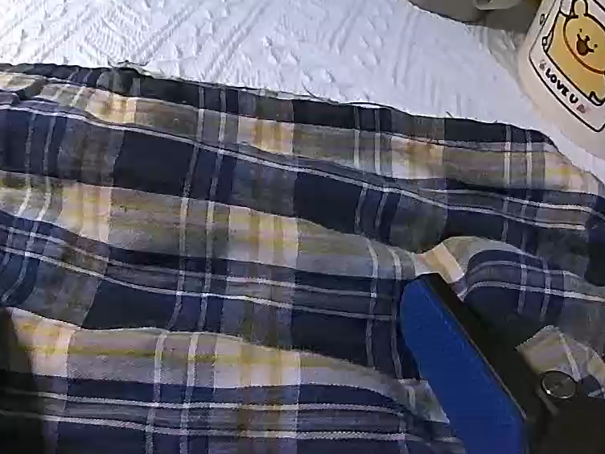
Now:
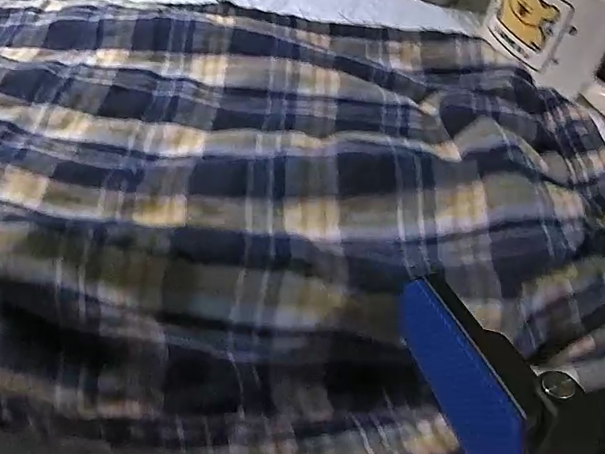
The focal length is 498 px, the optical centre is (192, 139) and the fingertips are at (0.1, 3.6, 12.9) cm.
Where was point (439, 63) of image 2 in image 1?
[473, 176]
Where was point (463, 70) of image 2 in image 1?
[509, 191]
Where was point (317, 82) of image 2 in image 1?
[261, 243]
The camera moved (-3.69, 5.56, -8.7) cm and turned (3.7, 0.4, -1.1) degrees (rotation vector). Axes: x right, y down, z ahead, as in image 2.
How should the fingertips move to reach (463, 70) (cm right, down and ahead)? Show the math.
Match in image 1: (509, 191)
Lens distortion: too large to triangulate
Estimated depth ~ 20.1 cm
Right of the camera ~ 12.3 cm
Down from the camera ~ -3.2 cm
From the fingertips = (right, down, depth) - fingertips = (12.3, -3.2, 20.1) - (0.1, 3.6, 12.9) = (12.2, -6.8, 7.2) cm
Between the fingers? no
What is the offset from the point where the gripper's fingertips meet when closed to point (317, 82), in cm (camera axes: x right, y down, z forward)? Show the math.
Match in image 1: (261, 243)
Lens distortion: small
Without the rotation = (261, 243) rotated by (-3.7, -0.4, 1.1) degrees = (256, 278)
Parallax in y = 278 - 82 = 196 px
Pixels from centre = 278 - 139 = 139 px
Depth = (focal length * move down - pixels from centre * move ahead) / parallax = (498 * 5.56 - 139 * (-8.7)) / 196 = (2768.88 - (-1209.3)) / 196 = 3978.18 / 196 = 20.3 cm
Right of the camera = (x - centre x) * depth / focal length = (317 - 192) * 20.3 / 498 = 5.1 cm
Down from the camera = (y - centre y) * depth / focal length = (82 - 139) * 20.3 / 498 = -2.3 cm
From the fingertips = (right, down, depth) - fingertips = (5.1, -2.3, 20.3) - (0.1, 3.6, 12.9) = (5.0, -5.9, 7.4) cm
Between the fingers? no
